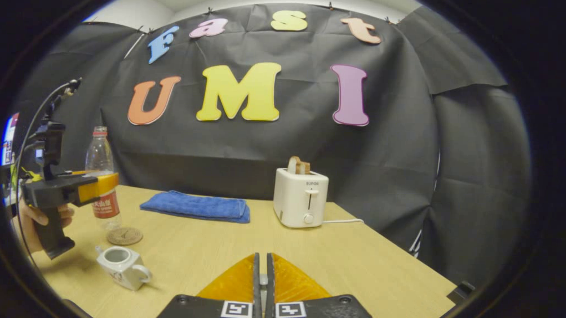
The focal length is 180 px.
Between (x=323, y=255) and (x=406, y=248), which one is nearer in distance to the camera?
(x=323, y=255)

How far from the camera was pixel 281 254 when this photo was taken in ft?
1.09

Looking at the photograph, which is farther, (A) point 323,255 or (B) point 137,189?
(B) point 137,189

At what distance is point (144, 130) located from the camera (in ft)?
2.30

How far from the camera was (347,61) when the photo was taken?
0.65 metres

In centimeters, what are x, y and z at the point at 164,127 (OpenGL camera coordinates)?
(-54.1, 19.3, -71.9)

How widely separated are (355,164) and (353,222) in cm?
25.5

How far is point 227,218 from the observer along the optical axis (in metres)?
0.49

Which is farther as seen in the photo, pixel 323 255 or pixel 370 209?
pixel 370 209

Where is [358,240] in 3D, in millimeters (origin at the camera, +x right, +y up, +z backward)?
(208, -229, -405)

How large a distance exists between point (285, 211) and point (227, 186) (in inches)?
13.86

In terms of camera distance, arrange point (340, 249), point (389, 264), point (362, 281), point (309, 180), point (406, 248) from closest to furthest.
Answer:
point (362, 281) < point (389, 264) < point (340, 249) < point (309, 180) < point (406, 248)

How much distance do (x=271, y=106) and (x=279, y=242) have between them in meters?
0.56

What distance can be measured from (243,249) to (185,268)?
141 millimetres

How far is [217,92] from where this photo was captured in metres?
0.72

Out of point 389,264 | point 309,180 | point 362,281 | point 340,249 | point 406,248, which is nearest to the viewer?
point 362,281

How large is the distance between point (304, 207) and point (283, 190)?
8.2cm

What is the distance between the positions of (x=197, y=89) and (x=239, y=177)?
508 mm

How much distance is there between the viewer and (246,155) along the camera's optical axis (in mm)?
715

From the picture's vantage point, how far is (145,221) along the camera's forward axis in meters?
0.38

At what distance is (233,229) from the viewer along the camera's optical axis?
44.2cm

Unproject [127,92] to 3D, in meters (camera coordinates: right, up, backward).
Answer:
(-0.808, 0.477, -0.665)

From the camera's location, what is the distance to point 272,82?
697 mm
